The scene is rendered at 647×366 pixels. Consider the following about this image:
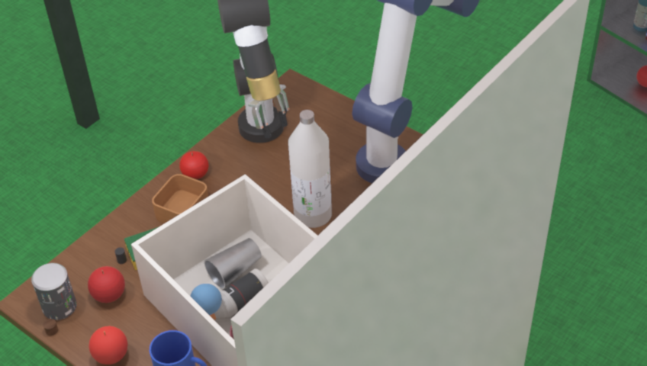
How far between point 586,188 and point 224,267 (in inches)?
68.52

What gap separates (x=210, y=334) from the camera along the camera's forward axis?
2057 millimetres

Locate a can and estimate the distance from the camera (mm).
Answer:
(54,291), 2185 mm

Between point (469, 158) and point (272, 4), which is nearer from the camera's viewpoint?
point (469, 158)

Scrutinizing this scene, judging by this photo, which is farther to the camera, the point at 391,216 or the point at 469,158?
the point at 469,158

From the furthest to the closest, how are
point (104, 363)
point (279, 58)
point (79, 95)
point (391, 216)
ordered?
point (279, 58) > point (79, 95) > point (104, 363) > point (391, 216)

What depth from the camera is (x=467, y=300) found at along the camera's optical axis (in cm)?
228.5

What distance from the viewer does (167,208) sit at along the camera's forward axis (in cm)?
247.1

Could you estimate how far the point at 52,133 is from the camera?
12.695 feet

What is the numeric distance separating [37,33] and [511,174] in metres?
2.722

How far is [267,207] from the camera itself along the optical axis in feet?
7.464

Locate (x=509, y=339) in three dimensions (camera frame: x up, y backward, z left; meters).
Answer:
(-0.406, -2.711, -0.481)

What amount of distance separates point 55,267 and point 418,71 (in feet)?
7.041

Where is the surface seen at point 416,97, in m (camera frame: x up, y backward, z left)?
(0.320, -3.940, -0.349)

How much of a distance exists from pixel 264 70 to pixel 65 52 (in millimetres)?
1639

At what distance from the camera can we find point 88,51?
13.797 ft

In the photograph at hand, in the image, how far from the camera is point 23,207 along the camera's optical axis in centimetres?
361.2

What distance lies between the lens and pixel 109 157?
3771 millimetres
